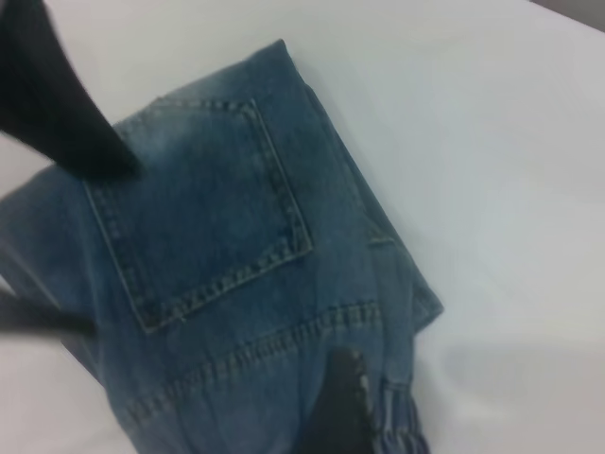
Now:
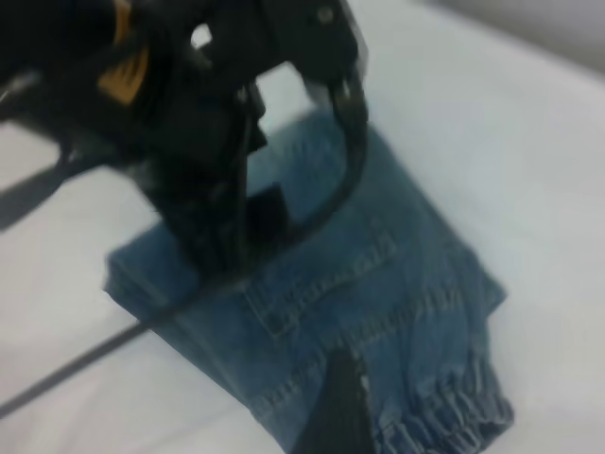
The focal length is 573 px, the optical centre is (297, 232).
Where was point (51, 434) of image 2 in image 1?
out of view
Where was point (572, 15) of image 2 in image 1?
out of view
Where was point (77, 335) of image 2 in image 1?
out of view
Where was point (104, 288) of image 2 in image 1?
out of view
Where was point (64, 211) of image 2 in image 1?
out of view
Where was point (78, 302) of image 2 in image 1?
out of view
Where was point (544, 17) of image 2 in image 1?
out of view
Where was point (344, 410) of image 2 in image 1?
on the gripper
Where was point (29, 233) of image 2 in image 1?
out of view
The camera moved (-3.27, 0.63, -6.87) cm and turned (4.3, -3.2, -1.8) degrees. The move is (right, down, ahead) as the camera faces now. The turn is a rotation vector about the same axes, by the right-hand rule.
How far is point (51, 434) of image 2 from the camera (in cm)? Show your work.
Match in image 1: out of view, so can't triangulate
Estimated depth ≈ 46.4 cm
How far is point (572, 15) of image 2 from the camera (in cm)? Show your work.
Match in image 1: out of view, so can't triangulate
Estimated depth ≈ 50.1 cm
